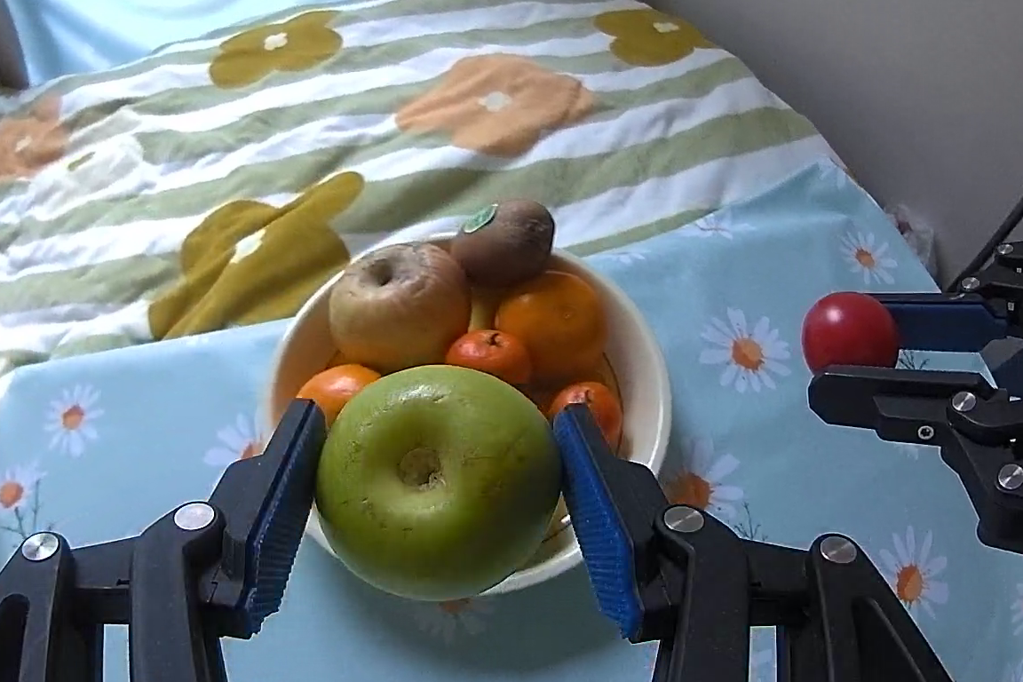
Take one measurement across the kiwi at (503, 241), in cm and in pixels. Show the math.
Real span ≈ 4.0 cm
Edges: (492, 205), (517, 282)
Span in the image = √((517 − 492)² + (282 − 205)²) = 81 px
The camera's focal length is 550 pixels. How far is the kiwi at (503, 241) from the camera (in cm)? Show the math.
Depth = focal length × real span ÷ span in the image = 550 × 4.0 ÷ 81 = 27.2 cm
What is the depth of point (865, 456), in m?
0.231
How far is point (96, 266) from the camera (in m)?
0.643
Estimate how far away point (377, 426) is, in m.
0.101
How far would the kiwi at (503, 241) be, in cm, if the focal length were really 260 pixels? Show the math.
Depth = focal length × real span ÷ span in the image = 260 × 4.0 ÷ 81 = 12.8 cm
